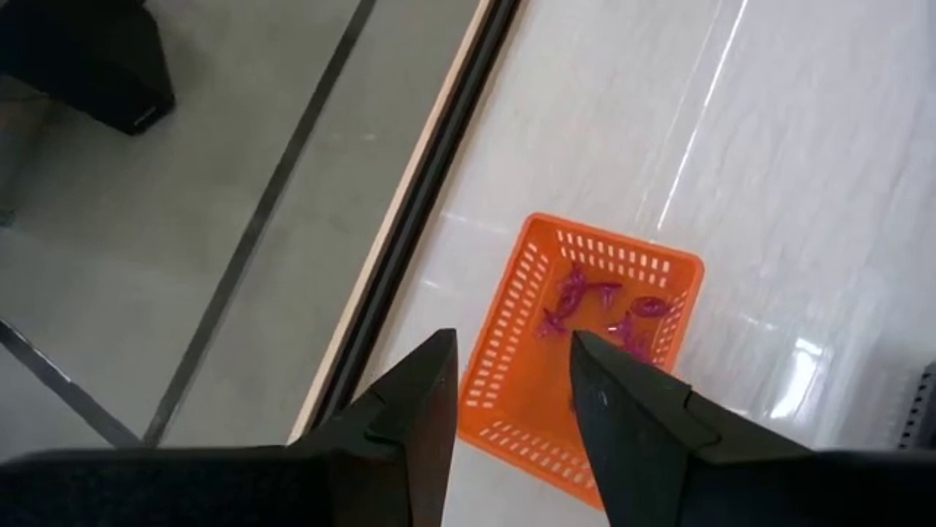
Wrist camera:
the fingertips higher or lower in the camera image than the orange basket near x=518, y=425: higher
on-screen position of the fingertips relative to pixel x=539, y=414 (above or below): above
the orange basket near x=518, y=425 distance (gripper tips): 244 mm
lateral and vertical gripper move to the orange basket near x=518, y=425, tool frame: right: 22 mm / down: 163 mm
